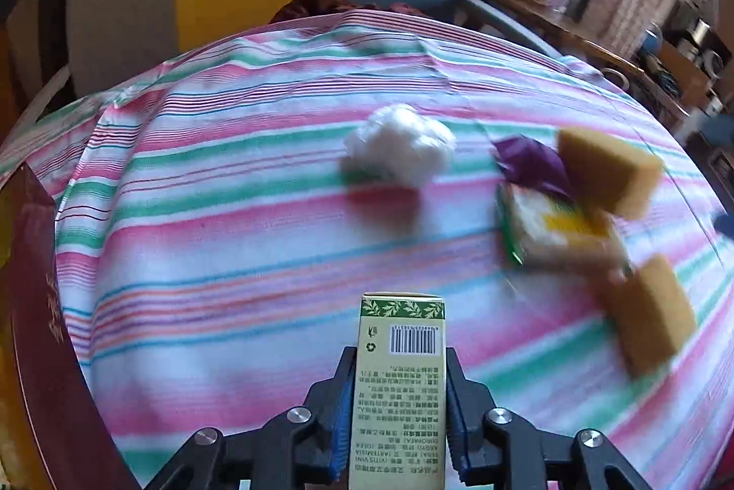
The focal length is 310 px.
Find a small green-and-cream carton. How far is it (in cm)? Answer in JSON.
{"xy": [400, 396], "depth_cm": 9.1}
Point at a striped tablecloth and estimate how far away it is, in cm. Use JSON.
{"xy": [228, 234], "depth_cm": 14.3}
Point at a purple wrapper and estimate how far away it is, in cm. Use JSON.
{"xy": [532, 163], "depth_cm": 17.4}
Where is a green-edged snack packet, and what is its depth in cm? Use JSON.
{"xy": [552, 229], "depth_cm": 16.3}
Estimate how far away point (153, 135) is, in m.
0.160
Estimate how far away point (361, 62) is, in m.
0.250
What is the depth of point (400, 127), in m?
0.156
